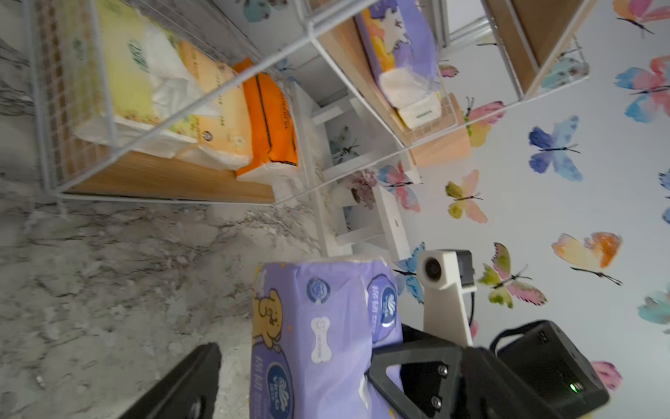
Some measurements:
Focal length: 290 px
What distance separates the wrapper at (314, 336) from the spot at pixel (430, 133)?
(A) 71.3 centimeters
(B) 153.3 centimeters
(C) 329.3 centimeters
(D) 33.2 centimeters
(D)

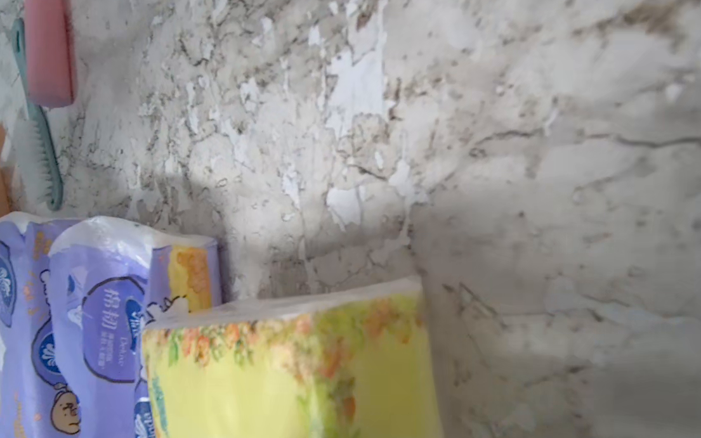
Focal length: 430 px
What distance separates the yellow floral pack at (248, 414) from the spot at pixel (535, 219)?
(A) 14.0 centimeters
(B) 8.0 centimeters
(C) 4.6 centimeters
(B)

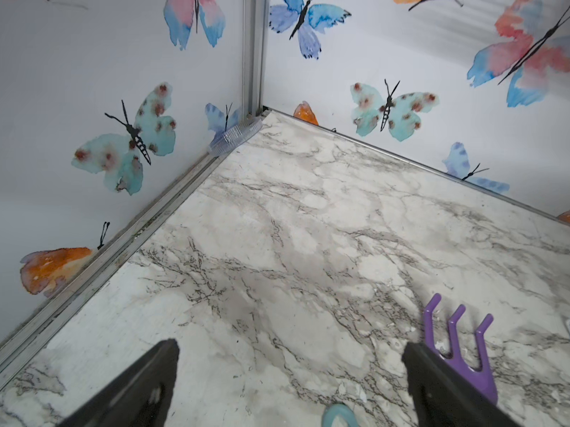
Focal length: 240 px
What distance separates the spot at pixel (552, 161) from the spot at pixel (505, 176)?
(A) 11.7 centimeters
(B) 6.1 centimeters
(B)

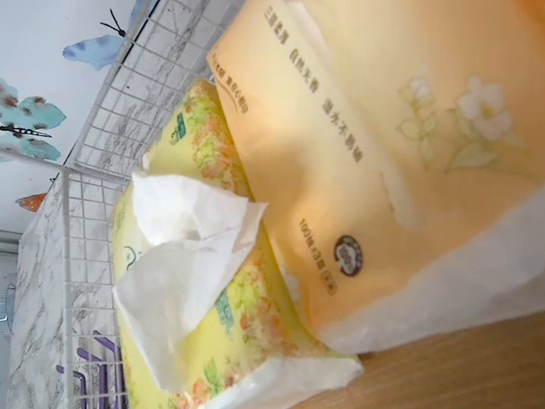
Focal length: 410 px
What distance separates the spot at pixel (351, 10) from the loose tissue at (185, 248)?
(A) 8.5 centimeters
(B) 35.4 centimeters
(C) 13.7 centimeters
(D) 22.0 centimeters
(A)

